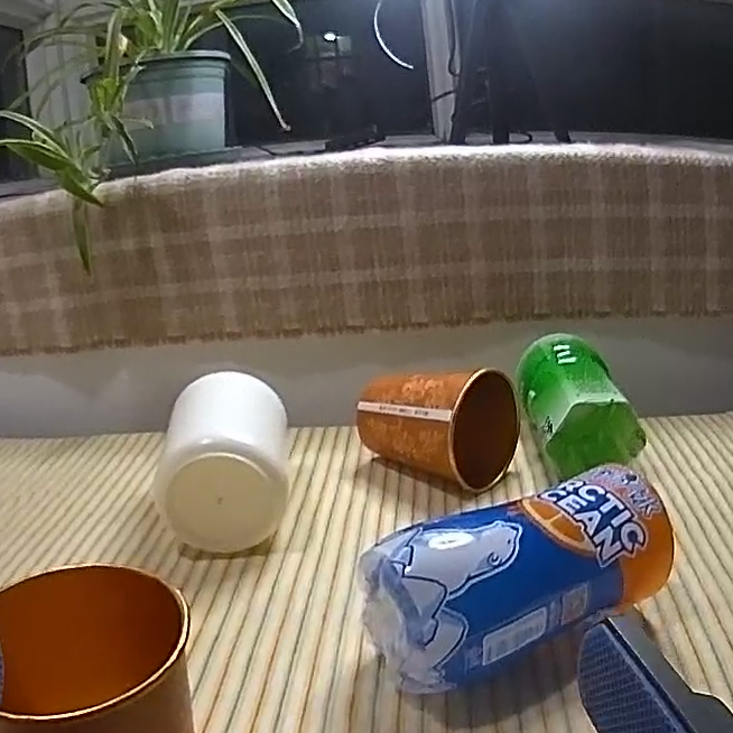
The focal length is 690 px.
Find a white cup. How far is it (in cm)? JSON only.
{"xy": [223, 475], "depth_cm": 34.1}
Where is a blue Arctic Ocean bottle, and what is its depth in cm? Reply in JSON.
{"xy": [512, 591], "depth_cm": 23.1}
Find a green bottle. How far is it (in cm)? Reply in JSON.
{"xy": [580, 406], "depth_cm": 36.5}
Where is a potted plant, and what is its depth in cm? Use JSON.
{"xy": [170, 98], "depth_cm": 59.0}
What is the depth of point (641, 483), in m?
0.26
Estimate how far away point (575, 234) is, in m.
0.47
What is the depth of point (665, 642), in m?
0.25
